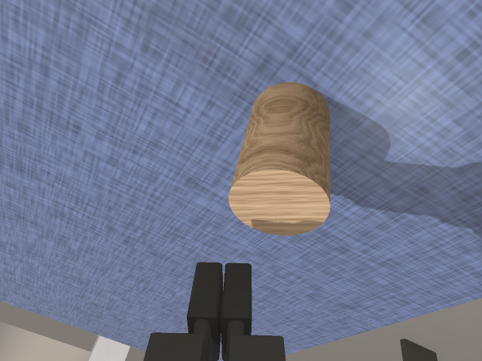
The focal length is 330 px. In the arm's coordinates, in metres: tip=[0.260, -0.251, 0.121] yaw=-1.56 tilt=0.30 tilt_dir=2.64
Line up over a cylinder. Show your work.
Cylinder: at (284, 162)
Going straight down, the gripper lands at: (258, 136)
Gap right in the image ≈ 0.015 m
Gap up in the image ≈ 0.036 m (measured parallel to the ground, though from here the point appears below the landing spot)
Image right, in the arm's axes = (cos(yaw), sin(yaw)) = (cos(-1.56), sin(-1.56)) = (0.011, -1.000)
Image up, in the arm's axes = (-sin(yaw), cos(yaw)) = (1.000, 0.011)
Move = gap right × image right + gap up × image up = 0.015 × (0.011, -1.000) + 0.036 × (1.000, 0.011) = (0.036, -0.015) m
Target = tip + move = (0.260, -0.251) + (0.036, -0.015) = (0.296, -0.266) m
Length of the move = √(0.036² + (-0.015)²) = 0.039 m
Lined up before the move (within 0.02 m)? 0.039 ≥ 0.02, so no
